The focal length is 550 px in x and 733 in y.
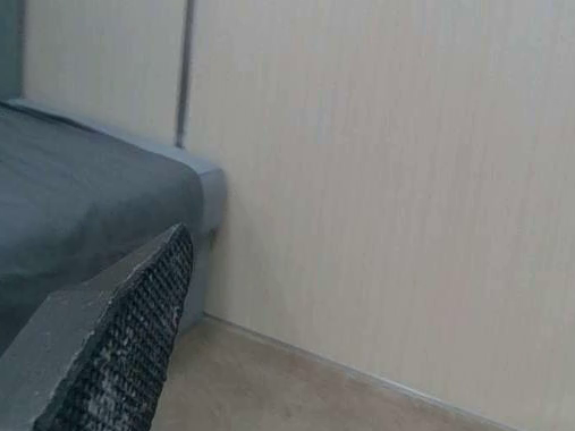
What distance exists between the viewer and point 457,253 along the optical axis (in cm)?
104.2

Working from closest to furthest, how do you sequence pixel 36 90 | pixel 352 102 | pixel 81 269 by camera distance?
pixel 81 269
pixel 352 102
pixel 36 90

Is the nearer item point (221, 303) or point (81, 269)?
point (81, 269)

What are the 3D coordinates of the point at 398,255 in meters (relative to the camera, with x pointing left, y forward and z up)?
(-0.225, 1.097, -0.062)

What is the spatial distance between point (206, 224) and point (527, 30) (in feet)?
2.240

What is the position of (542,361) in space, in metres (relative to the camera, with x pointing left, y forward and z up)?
(-0.491, 1.007, -0.212)

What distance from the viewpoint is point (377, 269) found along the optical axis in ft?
3.680

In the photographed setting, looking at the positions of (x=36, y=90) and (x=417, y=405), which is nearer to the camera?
(x=417, y=405)

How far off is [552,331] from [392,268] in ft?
1.056

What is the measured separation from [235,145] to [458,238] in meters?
0.490

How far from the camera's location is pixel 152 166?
110.3cm

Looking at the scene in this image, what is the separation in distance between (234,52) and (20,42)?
1.806ft

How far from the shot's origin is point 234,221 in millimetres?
1243

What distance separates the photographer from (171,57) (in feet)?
4.062

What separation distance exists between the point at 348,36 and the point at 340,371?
514mm

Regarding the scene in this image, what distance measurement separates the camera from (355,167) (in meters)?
1.103

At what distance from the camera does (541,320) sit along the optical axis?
3.259 feet

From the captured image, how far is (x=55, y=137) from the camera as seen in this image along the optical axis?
114.2 centimetres

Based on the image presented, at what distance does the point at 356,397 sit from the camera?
109.0 cm

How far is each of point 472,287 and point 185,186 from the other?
56.8 cm

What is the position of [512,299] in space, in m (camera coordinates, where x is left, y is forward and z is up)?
(-0.430, 1.013, -0.122)

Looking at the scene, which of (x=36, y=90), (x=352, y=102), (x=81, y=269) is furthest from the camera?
(x=36, y=90)

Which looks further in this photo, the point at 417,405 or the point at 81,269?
the point at 417,405
